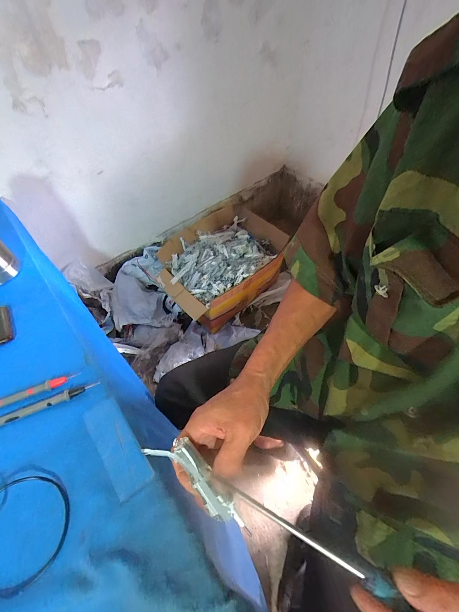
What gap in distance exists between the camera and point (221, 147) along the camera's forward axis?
46.72 inches

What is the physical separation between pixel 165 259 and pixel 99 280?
25.1 cm

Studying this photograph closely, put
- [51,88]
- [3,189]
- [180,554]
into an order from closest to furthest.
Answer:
[180,554] → [51,88] → [3,189]

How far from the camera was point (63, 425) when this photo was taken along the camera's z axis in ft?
1.051

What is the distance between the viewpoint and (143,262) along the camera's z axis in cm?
101.0

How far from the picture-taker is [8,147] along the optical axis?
666 mm

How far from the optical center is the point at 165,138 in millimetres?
931

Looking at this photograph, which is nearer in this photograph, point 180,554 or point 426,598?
point 426,598

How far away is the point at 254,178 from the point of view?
4.012 feet

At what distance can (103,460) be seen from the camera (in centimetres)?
30.0

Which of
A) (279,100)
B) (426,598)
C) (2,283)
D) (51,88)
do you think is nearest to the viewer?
(426,598)

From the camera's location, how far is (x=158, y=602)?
22.9 cm

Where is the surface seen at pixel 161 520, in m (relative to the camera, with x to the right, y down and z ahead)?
(-0.069, 0.219, 0.265)

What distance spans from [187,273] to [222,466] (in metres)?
0.807

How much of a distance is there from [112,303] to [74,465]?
72.4 centimetres

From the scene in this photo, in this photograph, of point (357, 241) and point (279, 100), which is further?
point (279, 100)

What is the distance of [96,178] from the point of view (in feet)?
2.546

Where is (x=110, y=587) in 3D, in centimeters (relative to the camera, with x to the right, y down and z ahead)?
(-10.9, 25.8, 23.6)

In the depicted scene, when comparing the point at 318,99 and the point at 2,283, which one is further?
the point at 318,99

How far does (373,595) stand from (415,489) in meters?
0.157

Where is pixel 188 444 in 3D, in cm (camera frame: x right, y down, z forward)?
(-4.2, 14.2, 26.7)

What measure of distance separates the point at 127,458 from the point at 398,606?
0.888 ft

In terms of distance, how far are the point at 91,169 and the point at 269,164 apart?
0.810m
